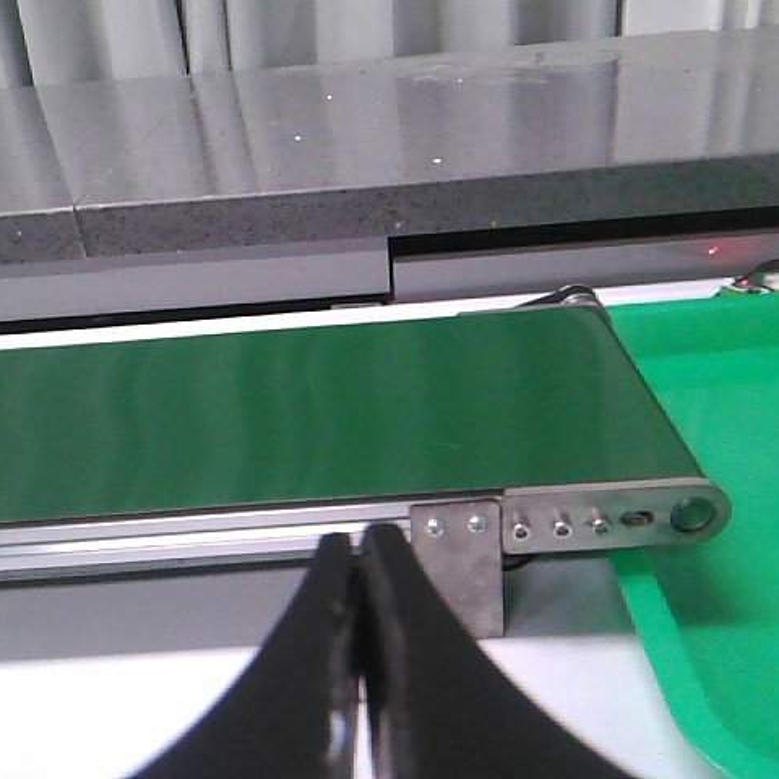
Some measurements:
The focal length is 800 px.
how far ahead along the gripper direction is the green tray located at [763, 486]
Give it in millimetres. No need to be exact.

~246 mm

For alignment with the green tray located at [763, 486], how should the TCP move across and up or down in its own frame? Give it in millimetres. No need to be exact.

right by 192 mm; down by 117 mm

